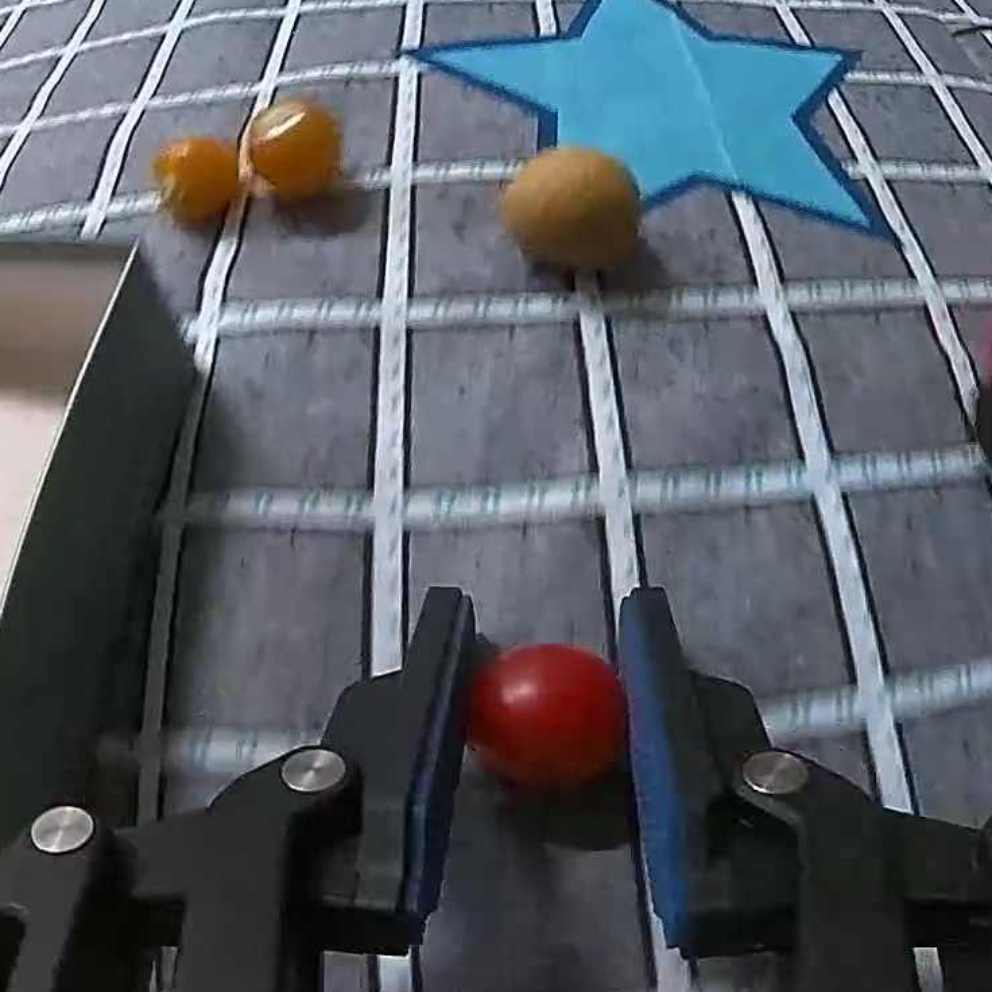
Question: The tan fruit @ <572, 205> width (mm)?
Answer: The span of the tan fruit @ <572, 205> from edge to edge is 27 mm.

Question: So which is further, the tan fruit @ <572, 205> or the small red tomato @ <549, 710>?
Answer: From the camera's viewpoint, the farther of the tan fruit @ <572, 205> and the small red tomato @ <549, 710> is the tan fruit.

